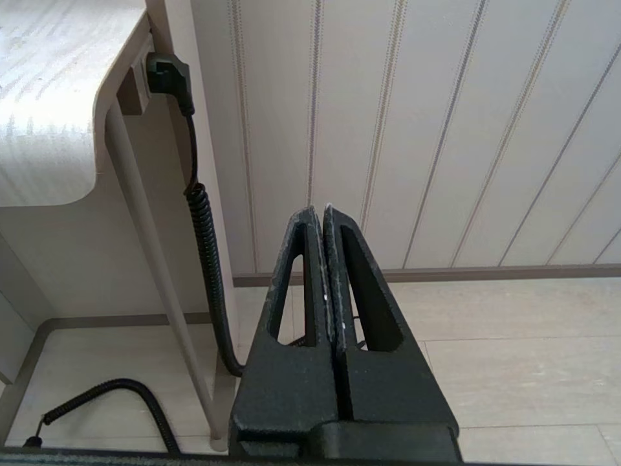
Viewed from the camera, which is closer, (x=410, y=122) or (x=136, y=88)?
(x=136, y=88)

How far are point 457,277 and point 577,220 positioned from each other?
320mm

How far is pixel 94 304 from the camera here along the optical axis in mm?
1027

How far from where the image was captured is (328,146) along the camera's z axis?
0.859m

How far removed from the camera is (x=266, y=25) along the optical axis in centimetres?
66.6

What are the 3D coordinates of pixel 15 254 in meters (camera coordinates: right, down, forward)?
(-0.639, 0.046, 0.861)

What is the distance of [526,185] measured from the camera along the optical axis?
0.970 m

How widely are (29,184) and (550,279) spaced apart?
4.142 feet

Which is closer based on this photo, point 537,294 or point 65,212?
point 65,212

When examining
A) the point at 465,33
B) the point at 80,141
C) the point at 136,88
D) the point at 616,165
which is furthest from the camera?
the point at 616,165

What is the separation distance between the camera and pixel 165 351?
1027 millimetres

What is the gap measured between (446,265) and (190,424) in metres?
0.786

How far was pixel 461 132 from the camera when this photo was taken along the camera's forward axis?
0.848 metres

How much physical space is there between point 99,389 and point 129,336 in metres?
0.151

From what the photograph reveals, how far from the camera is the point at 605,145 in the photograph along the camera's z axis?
88.9 cm

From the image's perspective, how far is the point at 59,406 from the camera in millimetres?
927

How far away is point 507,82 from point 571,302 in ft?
2.226

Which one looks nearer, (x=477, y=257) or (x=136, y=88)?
(x=136, y=88)

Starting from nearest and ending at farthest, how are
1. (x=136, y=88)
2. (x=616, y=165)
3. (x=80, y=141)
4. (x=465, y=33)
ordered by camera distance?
(x=80, y=141)
(x=136, y=88)
(x=465, y=33)
(x=616, y=165)

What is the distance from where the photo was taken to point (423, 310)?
1.137 meters

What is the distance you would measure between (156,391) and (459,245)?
848 mm

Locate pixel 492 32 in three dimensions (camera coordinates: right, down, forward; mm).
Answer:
(298, -328, 698)

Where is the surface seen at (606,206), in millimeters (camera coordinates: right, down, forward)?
(704, -64, 1026)
